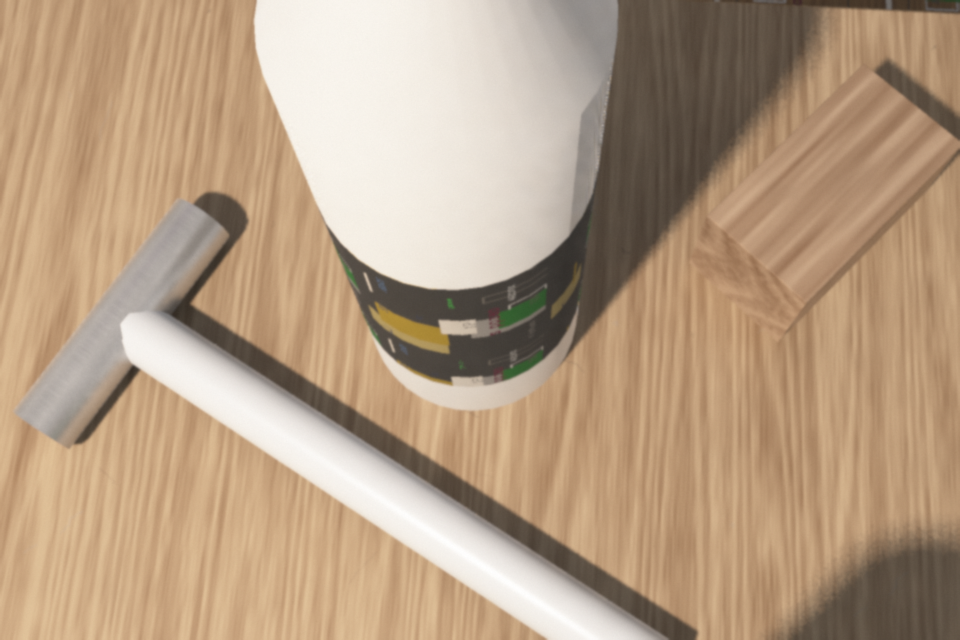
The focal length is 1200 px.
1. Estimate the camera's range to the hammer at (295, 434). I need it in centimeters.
Roughly 47.3 centimeters.
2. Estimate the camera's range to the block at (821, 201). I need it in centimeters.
Roughly 46.5 centimeters.
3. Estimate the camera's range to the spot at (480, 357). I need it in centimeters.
Roughly 42.3 centimeters.
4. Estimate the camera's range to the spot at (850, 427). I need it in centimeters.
Roughly 49.2 centimeters.
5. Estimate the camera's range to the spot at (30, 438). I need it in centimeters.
Roughly 50.2 centimeters.
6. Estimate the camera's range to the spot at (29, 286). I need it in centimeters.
Roughly 52.2 centimeters.
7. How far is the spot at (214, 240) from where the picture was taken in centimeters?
Roughly 50.6 centimeters.
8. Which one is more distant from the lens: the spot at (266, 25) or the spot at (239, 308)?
The spot at (239, 308).
